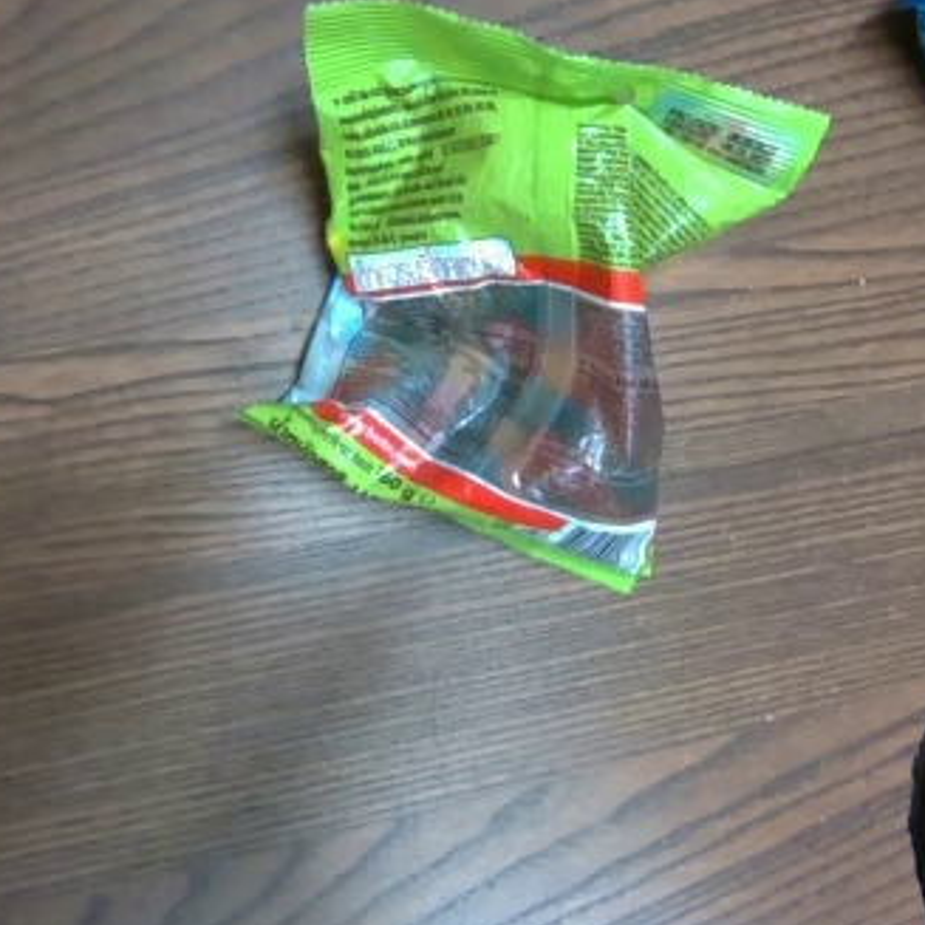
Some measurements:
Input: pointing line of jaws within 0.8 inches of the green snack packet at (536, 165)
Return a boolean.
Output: False
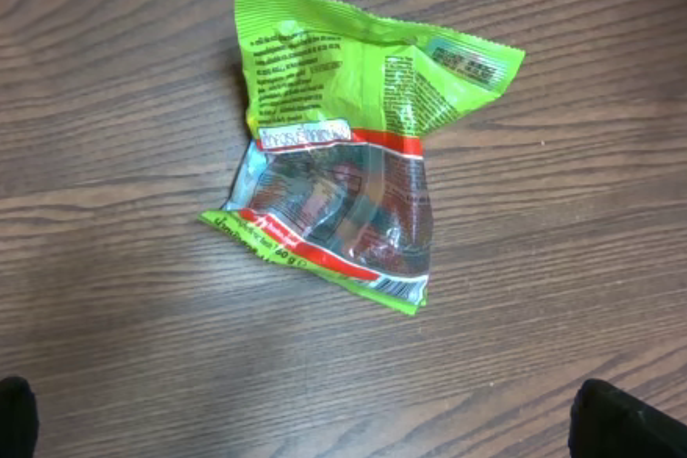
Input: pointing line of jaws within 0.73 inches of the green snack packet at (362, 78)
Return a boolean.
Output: False
